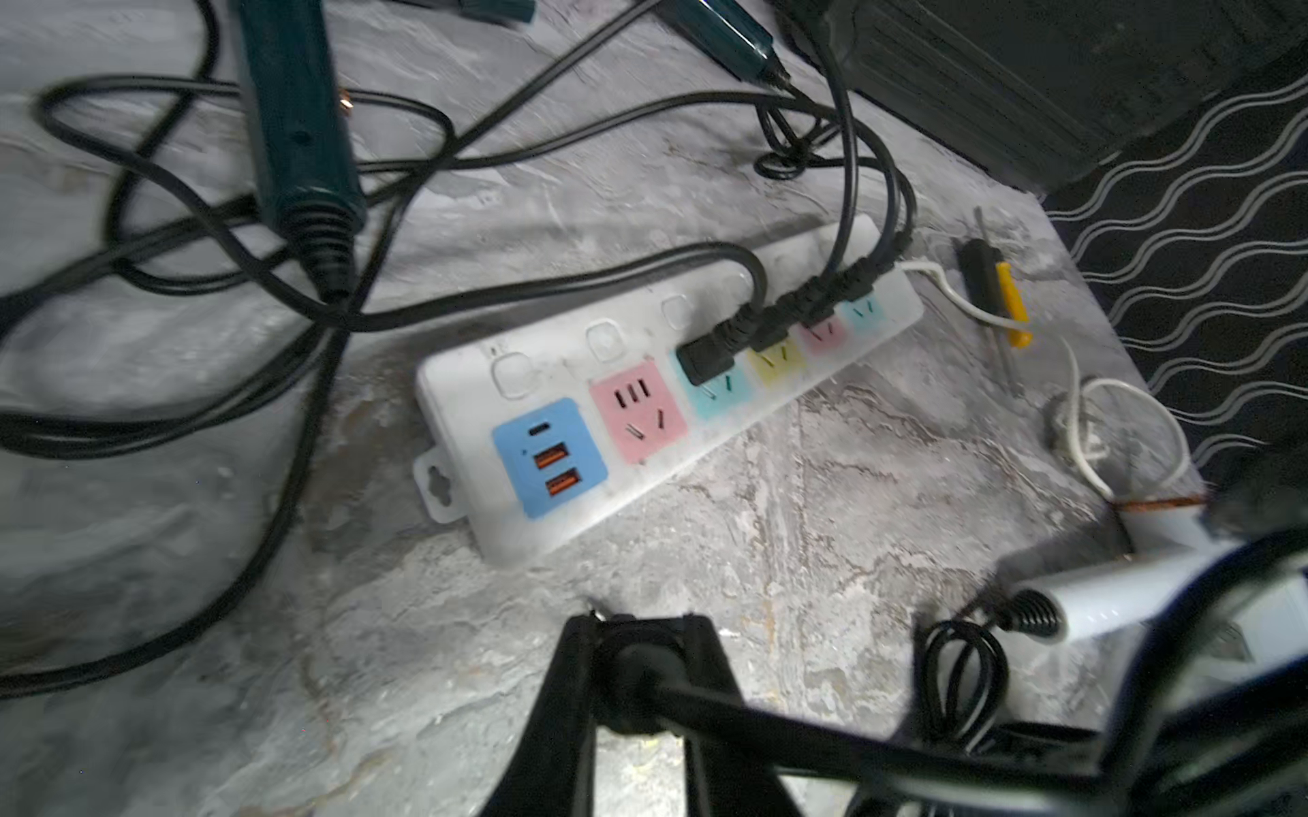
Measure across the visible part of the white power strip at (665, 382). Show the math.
Physical size ≈ 7.6 cm
Edge pixels: (635, 289), (692, 462)
Size in the image = sqrt((692 - 635)^2 + (462 - 289)^2) = 182 px
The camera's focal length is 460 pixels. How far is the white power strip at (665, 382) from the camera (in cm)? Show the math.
Distance = focal length * physical size / size in the image = 460 * 7.6 / 182 = 19.2 cm
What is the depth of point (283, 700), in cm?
14.0
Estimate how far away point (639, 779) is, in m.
0.173
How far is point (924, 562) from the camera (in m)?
0.271
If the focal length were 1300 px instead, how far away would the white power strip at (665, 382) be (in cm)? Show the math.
Distance = focal length * physical size / size in the image = 1300 * 7.6 / 182 = 54.3 cm
